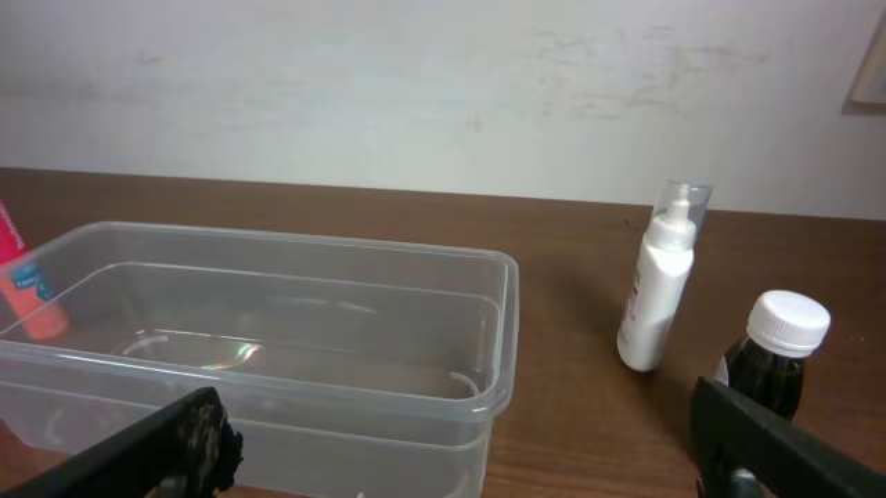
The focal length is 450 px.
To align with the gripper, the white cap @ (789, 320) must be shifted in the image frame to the left.
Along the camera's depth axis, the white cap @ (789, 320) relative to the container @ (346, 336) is closer.
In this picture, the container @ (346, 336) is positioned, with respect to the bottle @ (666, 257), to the left.
